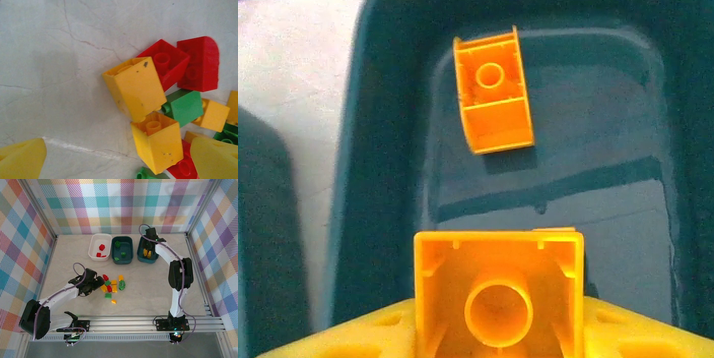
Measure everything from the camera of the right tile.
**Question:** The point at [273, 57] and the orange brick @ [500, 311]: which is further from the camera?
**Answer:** The point at [273, 57]

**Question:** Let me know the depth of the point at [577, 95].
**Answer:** Approximately 22.3 cm

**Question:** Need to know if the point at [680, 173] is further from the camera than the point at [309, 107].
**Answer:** No

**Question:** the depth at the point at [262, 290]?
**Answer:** Approximately 18.2 cm

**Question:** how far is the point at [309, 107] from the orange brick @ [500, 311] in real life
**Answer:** Approximately 22.2 cm

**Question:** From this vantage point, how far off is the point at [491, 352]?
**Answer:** Approximately 8.1 cm

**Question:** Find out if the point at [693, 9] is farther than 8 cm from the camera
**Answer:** Yes

